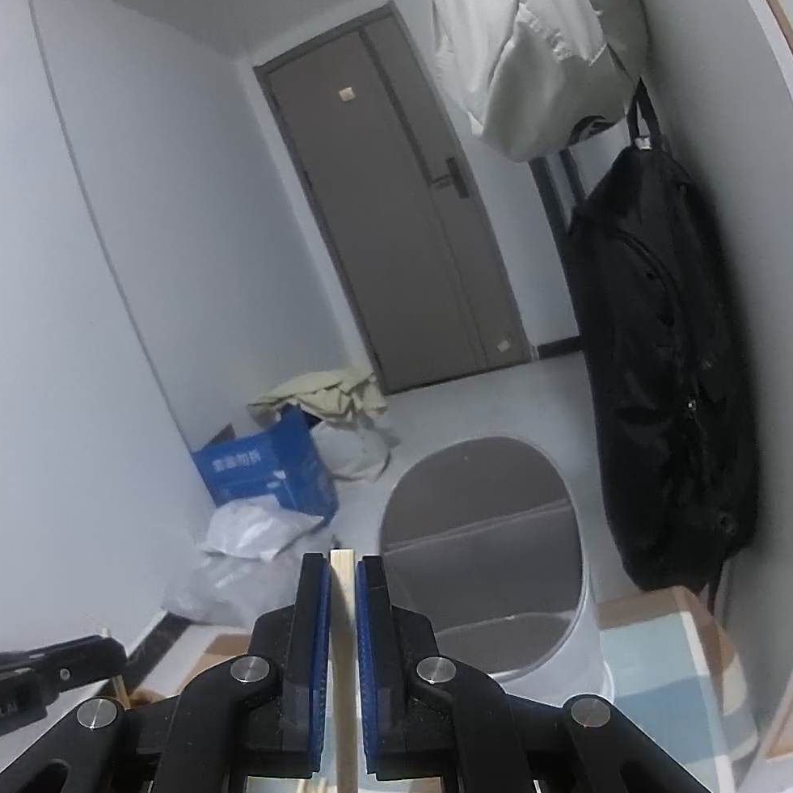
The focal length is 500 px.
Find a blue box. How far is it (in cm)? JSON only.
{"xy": [280, 461], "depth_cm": 137.1}
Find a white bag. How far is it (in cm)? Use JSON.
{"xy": [509, 27], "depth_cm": 25.7}
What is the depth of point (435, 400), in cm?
229.4
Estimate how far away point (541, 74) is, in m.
0.27
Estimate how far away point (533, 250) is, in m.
2.11
